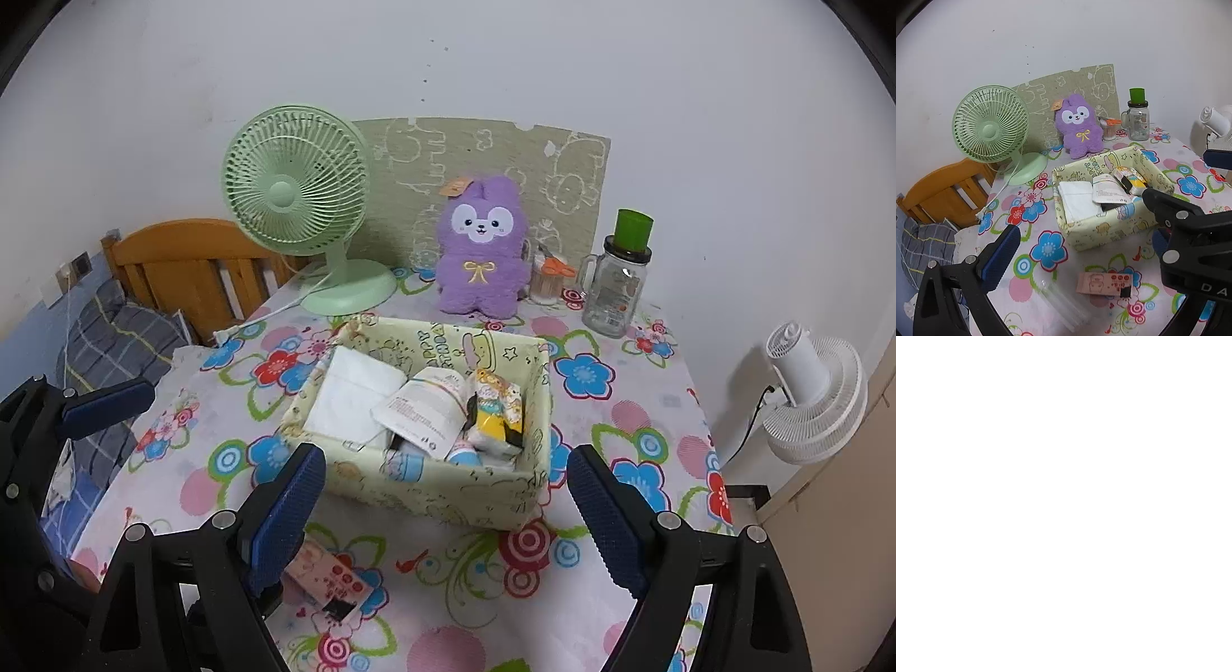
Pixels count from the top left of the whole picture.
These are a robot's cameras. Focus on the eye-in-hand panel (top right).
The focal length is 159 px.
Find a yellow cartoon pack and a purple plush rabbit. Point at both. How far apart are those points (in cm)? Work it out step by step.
Yellow cartoon pack: pixel (1131, 180), depth: about 29.9 cm
Purple plush rabbit: pixel (1079, 126), depth: about 49.3 cm
Difference across the image: about 20.2 cm
Depth difference = 49.3 - 29.9 = 19.4 cm
Distance = sqrt(difference across the image^2 + depth difference^2) = sqrt(20.2^2 + 19.4^2) = 28.0 cm
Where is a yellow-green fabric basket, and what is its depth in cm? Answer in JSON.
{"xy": [1098, 232], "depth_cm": 23.6}
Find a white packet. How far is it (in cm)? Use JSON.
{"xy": [1108, 191], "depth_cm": 28.3}
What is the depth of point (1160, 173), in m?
0.266
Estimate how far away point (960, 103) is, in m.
0.260
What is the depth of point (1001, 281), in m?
0.253
